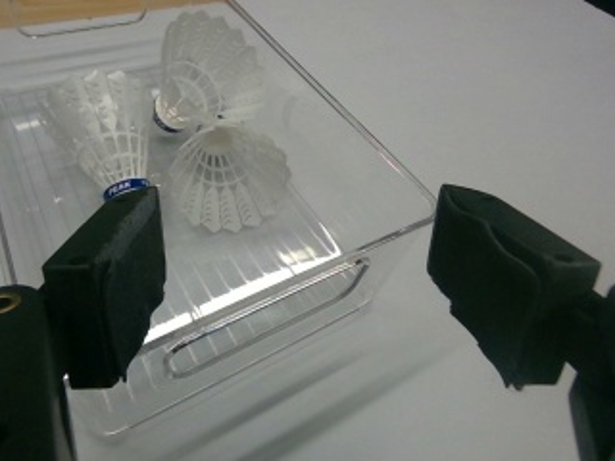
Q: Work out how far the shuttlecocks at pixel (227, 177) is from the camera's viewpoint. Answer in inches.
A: About 10.1 inches.
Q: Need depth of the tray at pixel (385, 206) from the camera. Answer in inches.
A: About 11.1 inches.
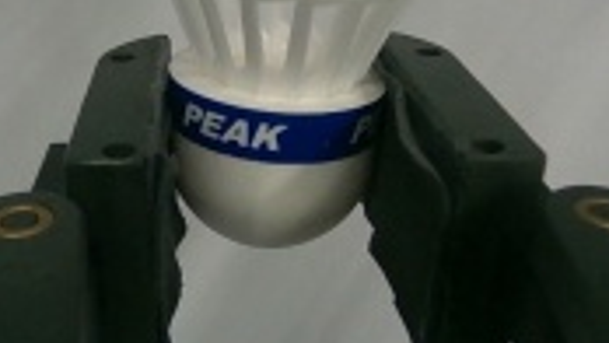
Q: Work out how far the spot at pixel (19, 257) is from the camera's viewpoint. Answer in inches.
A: About 2.7 inches.
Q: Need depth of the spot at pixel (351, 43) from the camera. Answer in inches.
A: About 3.4 inches.
